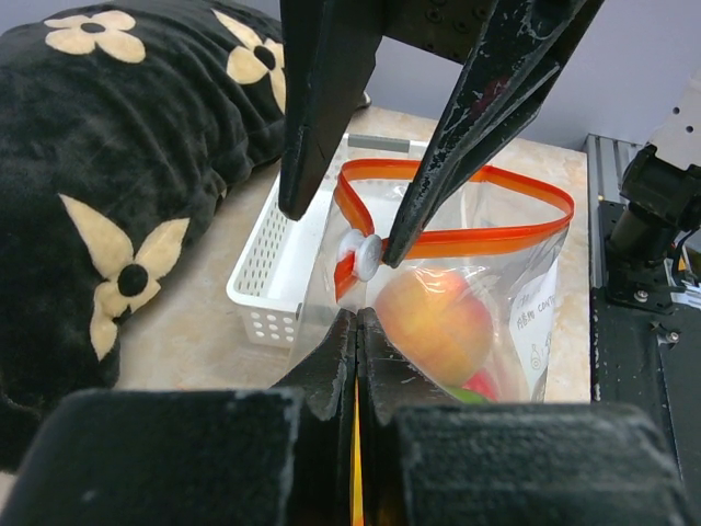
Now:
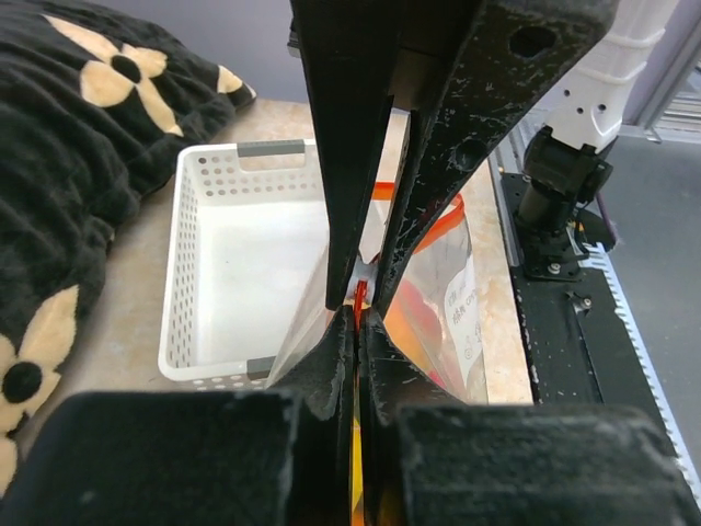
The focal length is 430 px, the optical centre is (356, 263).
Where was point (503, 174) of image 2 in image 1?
[601, 202]
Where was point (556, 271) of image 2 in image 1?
[643, 299]
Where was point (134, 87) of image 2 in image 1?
[268, 72]
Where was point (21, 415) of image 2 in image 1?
[125, 307]
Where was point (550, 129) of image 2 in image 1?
[654, 148]
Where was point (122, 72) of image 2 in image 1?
[261, 59]
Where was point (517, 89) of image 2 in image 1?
moved
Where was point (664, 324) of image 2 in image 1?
out of view
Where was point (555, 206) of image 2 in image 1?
[653, 233]
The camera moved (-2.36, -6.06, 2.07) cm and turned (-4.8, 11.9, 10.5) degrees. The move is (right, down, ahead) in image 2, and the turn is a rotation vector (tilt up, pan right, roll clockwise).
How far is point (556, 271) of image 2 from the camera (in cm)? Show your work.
In image 1: (643, 299)
Lens distortion: small
With the camera's turn undone = (643, 299) rotated by (4.8, -11.9, -10.5) degrees = (527, 221)
Disparity in y = 221 − 271 = -50 px
Pixels from centre = 221 − 263 = -42 px
Depth = (focal length × move down − pixels from centre × move ahead) / disparity = (430 × (-6.06) − (-42) × 2.07) / (-50) = (-2605.8 − (-86.94)) / (-50) = -2518.86 / (-50) = 50.4 cm
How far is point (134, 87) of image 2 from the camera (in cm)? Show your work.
In image 1: (268, 72)
Lens distortion: small
With the camera's turn undone = (268, 72) rotated by (4.8, -11.9, -10.5) degrees = (121, 41)
Disparity in y = 41 − 87 = -46 px
Pixels from centre = 41 − 263 = -222 px
Depth = (focal length × move down − pixels from centre × move ahead) / disparity = (430 × (-6.06) − (-222) × 2.07) / (-46) = (-2605.8 − (-459.54)) / (-46) = -2146.26 / (-46) = 46.7 cm
